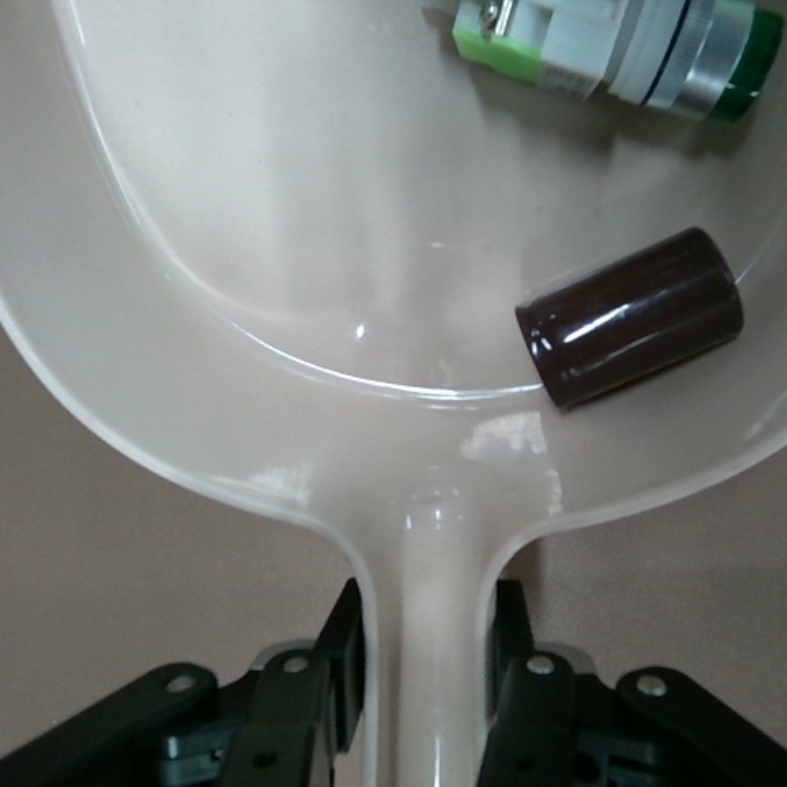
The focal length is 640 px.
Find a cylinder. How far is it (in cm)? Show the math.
Location: (628, 315)
Edge pixels: (533, 363), (732, 275)
Apparent size = √((732 - 533)² + (363 - 275)²) = 218 px
True size ≈ 5.8 cm
Depth = focal length × true size / apparent size = 640 × 5.8 / 218 = 17.0 cm
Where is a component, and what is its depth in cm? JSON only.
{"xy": [615, 41], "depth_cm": 16.1}
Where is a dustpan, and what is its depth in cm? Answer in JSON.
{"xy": [271, 246], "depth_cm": 19.1}
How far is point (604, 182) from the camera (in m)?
0.185
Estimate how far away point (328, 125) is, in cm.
18.4
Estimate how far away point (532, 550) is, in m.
0.205
